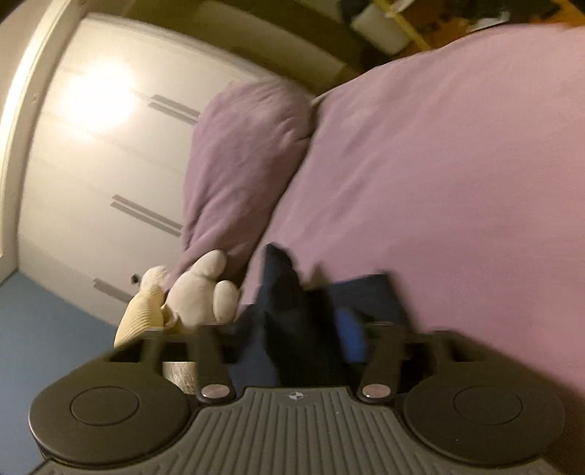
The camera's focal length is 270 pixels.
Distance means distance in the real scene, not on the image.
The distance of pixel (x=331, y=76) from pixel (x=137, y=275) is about 10.2 ft.
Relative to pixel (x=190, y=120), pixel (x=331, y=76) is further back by 4.4 ft.
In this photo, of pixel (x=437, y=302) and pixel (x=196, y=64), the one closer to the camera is pixel (x=437, y=302).
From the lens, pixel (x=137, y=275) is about 6.5 ft away.
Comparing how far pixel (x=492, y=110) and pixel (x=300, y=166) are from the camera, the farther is pixel (x=300, y=166).
